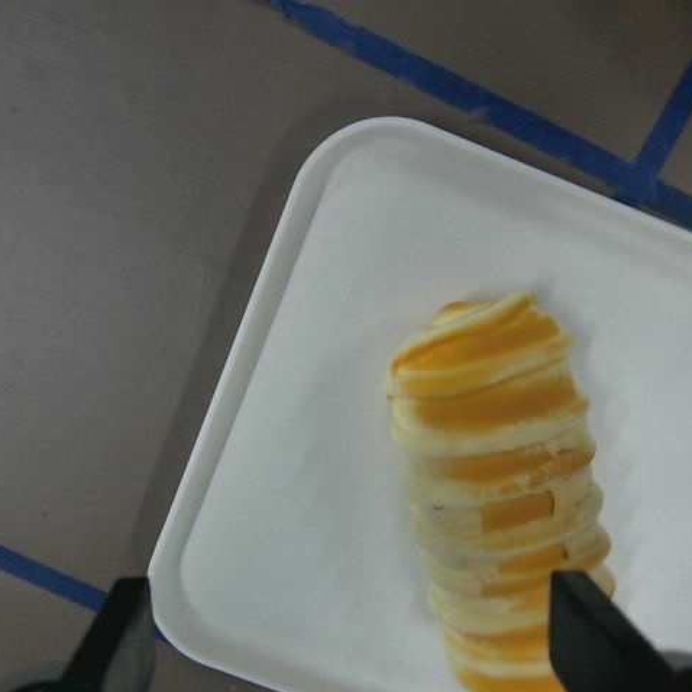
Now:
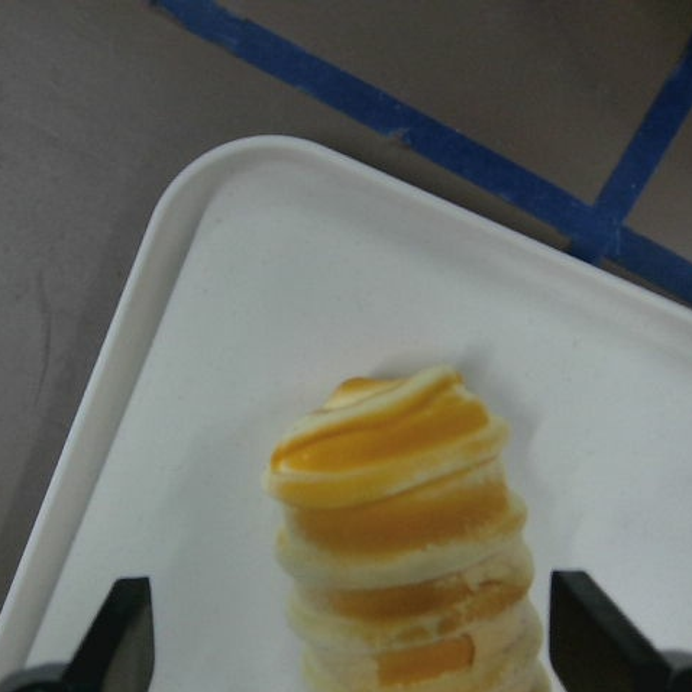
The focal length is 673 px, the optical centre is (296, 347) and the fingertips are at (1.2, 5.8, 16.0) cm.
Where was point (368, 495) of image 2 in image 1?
[474, 384]
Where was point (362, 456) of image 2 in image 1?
[467, 357]
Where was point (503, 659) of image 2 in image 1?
[575, 510]
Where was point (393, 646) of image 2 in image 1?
[494, 499]
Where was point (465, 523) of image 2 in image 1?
[546, 405]
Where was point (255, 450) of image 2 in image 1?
[369, 367]
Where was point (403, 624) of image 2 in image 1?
[501, 482]
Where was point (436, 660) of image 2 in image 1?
[526, 510]
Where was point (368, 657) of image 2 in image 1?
[474, 510]
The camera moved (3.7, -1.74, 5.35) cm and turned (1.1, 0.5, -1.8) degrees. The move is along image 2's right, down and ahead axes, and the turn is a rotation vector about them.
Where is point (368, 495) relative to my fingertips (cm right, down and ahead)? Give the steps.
Match in image 1: (474, 384)
Lens distortion: small
With the camera's turn undone = (474, 384) rotated by (-1.1, -0.5, 1.8) degrees = (467, 402)
Disparity in x = 467 - 368 = 99 px
Pixels from centre = 467 - 296 = 171 px
Depth = (focal length · move right - pixels from centre · move ahead) / disparity = (673 · 3.7 - 171 · 5.35) / 99 = (2490.1 - 914.85) / 99 = 1575.25 / 99 = 15.9 cm
Right of the camera = (x - centre x) · depth / focal length = (368 - 296) · 15.9 / 673 = 1.7 cm
Down from the camera = (y - centre y) · depth / focal length = (495 - 347) · 15.9 / 673 = 3.5 cm
From the fingertips = (right, down, depth) - fingertips = (1.7, 3.5, 15.9) - (1.2, 5.8, 16.0) = (0.5, -2.3, -0.1) cm
Would the fingertips close on that exact spot? no
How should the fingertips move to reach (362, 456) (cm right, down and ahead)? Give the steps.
Match in image 1: (467, 357)
Lens distortion: small
With the camera's turn undone = (467, 357) rotated by (-1.1, -0.5, 1.8) degrees = (460, 375)
Disparity in x = 460 - 362 = 98 px
Pixels from centre = 460 - 296 = 164 px
Depth = (focal length · move right - pixels from centre · move ahead) / disparity = (673 · 3.7 - 164 · 5.35) / 98 = (2490.1 - 877.4) / 98 = 1612.7 / 98 = 16.5 cm
Right of the camera = (x - centre x) · depth / focal length = (362 - 296) · 16.5 / 673 = 1.6 cm
Down from the camera = (y - centre y) · depth / focal length = (456 - 347) · 16.5 / 673 = 2.7 cm
From the fingertips = (right, down, depth) - fingertips = (1.6, 2.7, 16.5) - (1.2, 5.8, 16.0) = (0.4, -3.1, 0.5) cm
Would the fingertips close on that exact spot? no
